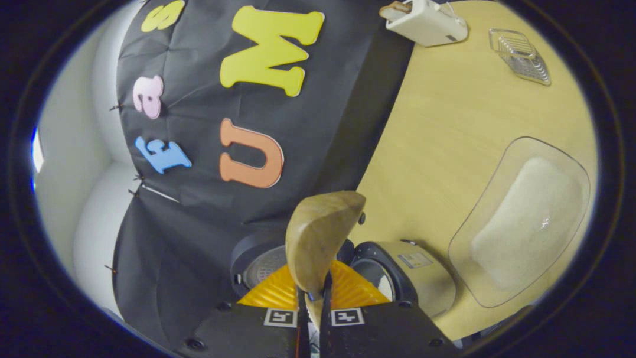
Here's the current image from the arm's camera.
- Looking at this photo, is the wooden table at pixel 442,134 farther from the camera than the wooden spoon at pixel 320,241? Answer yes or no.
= Yes
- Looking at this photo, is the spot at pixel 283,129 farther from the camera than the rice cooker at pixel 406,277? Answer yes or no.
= Yes
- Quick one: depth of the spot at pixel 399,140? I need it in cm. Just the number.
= 57.9
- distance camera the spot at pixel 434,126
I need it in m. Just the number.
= 0.435
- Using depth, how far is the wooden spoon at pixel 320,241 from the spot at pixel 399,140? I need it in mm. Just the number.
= 580
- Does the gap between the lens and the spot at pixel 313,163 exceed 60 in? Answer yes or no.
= No
